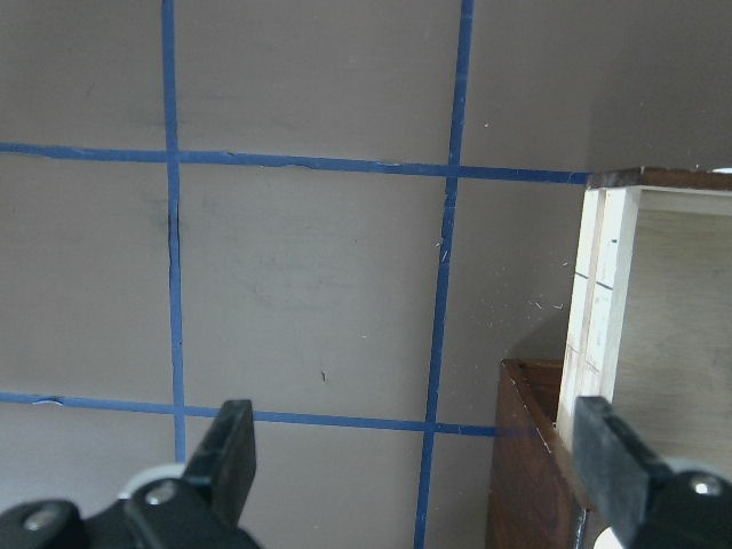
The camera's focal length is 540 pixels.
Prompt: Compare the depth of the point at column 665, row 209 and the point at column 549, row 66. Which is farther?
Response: I think the point at column 549, row 66.

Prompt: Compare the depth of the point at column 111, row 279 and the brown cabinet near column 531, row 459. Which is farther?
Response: I think the point at column 111, row 279.

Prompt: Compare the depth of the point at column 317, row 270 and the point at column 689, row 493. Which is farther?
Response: I think the point at column 317, row 270.

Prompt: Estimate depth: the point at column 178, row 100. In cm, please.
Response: Close to 44.4 cm.

